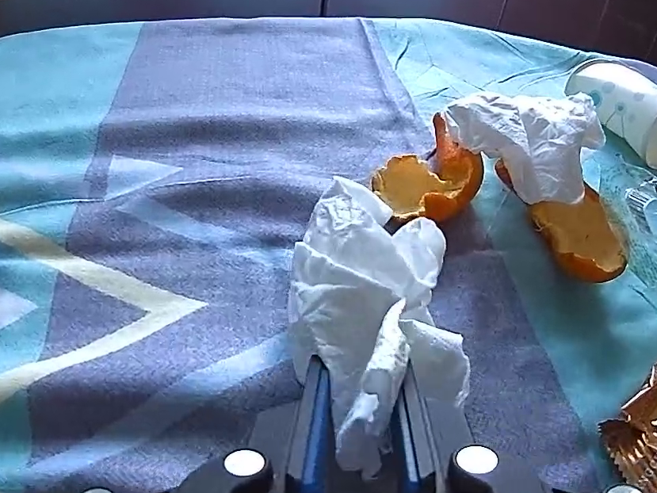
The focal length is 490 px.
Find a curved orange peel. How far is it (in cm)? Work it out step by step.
Pixel: (403, 182)
Edge pixels: (407, 155), (461, 211)
Apparent span = √((461 − 407)² + (211 − 155)²) = 78 px
Physical span ≈ 3.2 cm
Distance from the camera = focal length × physical span ÷ apparent span = 490 × 3.2 ÷ 78 = 20.1 cm
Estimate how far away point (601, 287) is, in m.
0.192
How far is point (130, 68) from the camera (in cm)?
25.5
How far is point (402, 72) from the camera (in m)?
0.301
